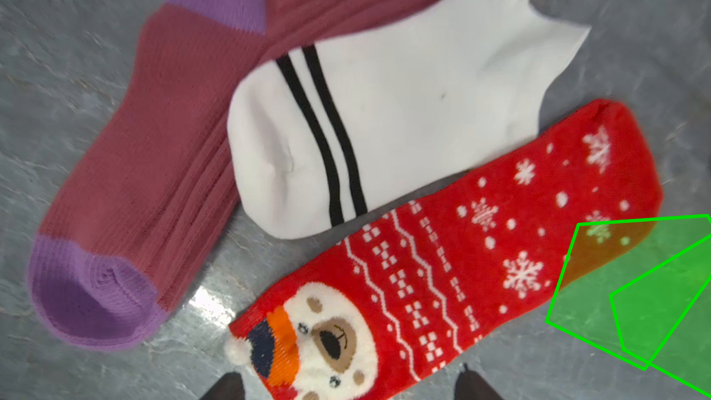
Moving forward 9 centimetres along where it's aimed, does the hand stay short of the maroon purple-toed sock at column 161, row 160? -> no
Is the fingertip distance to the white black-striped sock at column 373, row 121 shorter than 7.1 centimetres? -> no
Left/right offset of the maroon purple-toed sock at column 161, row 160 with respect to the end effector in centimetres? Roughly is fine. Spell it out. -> eight centimetres left
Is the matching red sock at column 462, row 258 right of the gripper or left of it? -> right
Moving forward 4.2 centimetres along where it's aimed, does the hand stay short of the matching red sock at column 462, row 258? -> yes
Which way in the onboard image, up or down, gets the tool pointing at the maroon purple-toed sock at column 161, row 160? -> up
